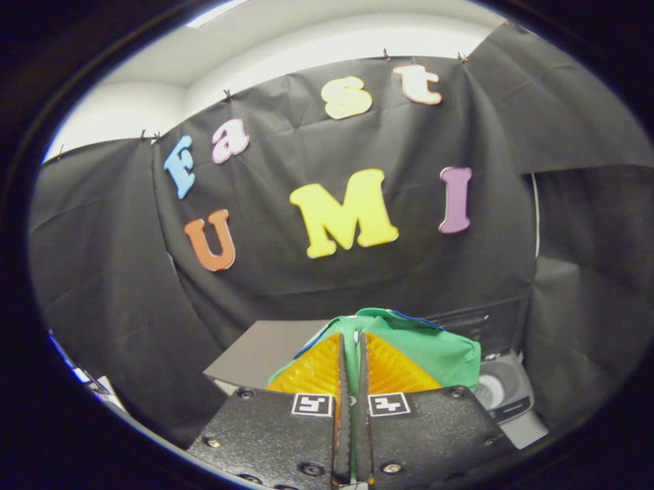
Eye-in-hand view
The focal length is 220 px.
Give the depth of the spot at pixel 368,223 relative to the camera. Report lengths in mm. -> 784
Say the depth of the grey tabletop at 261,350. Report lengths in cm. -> 47.5
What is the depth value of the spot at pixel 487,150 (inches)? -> 24.0
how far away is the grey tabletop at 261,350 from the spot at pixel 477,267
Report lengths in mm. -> 861
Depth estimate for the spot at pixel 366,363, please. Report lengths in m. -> 0.097
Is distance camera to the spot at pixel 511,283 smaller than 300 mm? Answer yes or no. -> no
